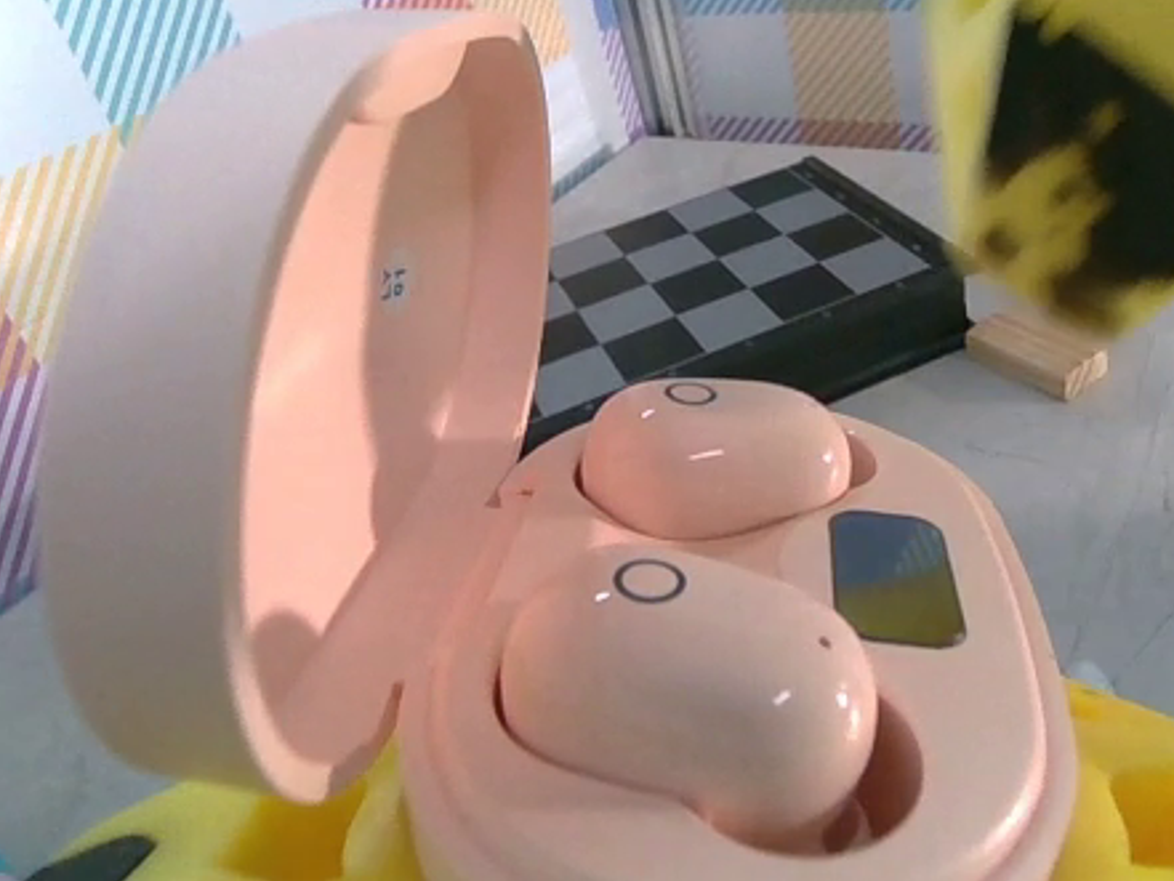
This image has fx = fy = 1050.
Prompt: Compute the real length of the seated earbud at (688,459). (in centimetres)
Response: 2.0cm.

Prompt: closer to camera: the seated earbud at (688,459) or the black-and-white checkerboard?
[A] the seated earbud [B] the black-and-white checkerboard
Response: [A]

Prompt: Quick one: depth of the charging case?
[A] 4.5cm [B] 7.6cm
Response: [A]

